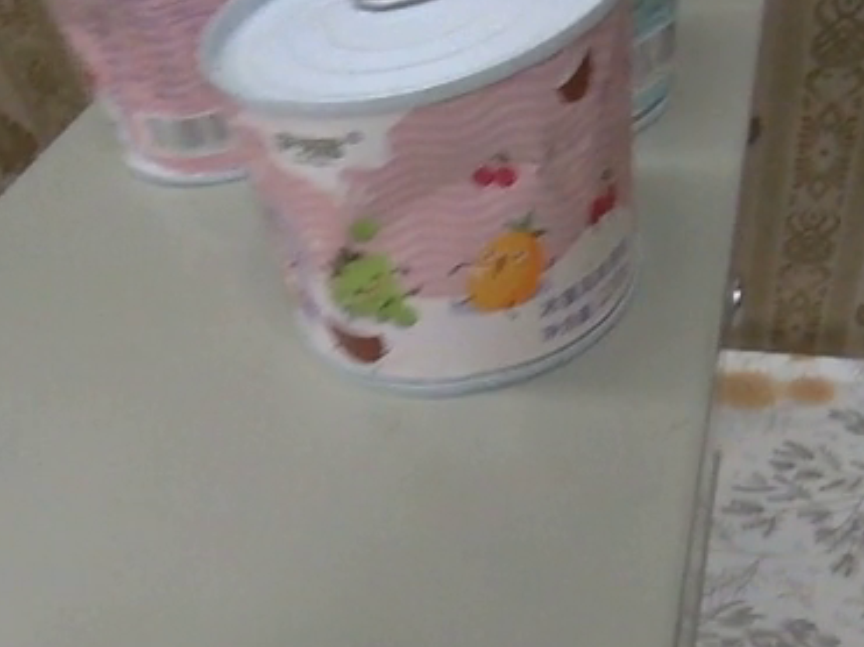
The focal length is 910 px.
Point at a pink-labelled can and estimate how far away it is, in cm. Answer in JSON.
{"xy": [425, 70], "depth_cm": 13.6}
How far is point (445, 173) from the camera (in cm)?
14.3
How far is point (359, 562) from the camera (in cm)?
15.2
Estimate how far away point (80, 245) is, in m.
0.245
